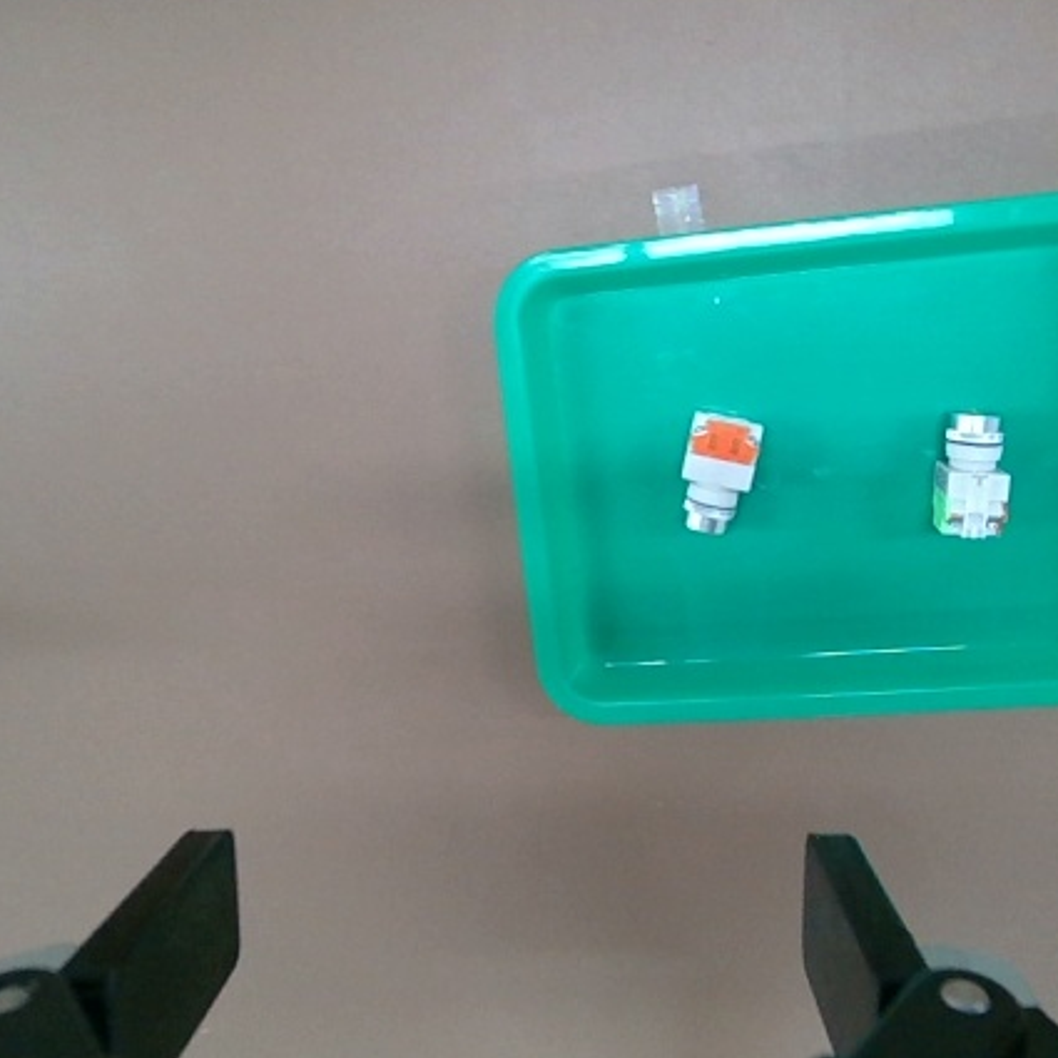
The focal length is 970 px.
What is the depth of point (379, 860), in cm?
63.1
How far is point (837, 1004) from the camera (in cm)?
13.0
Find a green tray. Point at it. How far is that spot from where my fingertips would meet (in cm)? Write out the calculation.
Where the fingertips would meet: pixel (524, 856), depth ≈ 16.4 cm
Green tray: pixel (845, 332), depth ≈ 51.3 cm
Ahead = object depth - fingertip depth = 51.3 - 16.4 = 34.9 cm
Right of the fingertips ≈ 14.9 cm
Down from the fingertips ≈ -14.7 cm
Total distance = sqrt(ahead^2 + right^2 + down^2) = sqrt(34.9^2 + 14.9^2 + (-14.7)^2) = 40.7 cm
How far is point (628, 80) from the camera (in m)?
0.495
